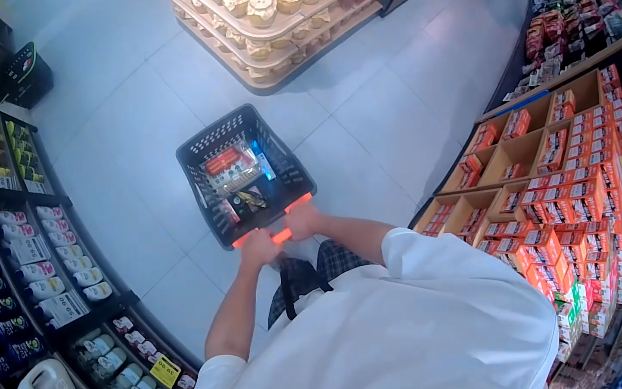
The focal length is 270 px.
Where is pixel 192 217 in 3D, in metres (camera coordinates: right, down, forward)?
(-0.673, 0.139, 1.417)

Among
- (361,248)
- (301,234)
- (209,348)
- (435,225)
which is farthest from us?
(435,225)

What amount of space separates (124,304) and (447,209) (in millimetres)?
1963

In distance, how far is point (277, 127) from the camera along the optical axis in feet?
4.720

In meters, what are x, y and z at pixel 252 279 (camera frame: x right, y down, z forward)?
(-0.125, 0.189, 0.558)

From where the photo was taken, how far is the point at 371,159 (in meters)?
1.581

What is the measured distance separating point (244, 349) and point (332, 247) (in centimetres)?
54.1

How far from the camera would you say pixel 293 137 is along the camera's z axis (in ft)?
4.734

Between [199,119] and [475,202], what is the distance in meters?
1.609

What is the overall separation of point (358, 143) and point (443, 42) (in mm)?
1276

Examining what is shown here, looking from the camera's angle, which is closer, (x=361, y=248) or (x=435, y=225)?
(x=361, y=248)

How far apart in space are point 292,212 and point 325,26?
3.583 feet

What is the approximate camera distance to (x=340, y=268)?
73.1 centimetres

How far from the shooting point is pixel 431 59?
179.0cm

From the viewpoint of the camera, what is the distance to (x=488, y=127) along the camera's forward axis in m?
1.525

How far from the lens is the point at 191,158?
3.438 feet

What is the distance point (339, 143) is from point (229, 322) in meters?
1.266

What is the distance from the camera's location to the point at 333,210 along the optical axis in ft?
4.799

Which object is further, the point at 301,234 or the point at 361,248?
the point at 301,234

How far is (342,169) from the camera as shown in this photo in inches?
59.82

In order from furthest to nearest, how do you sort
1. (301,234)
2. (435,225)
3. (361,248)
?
(435,225) → (301,234) → (361,248)

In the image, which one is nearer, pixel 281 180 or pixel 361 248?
pixel 361 248

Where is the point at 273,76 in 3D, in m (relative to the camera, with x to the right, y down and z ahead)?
(-0.201, -0.650, 1.358)
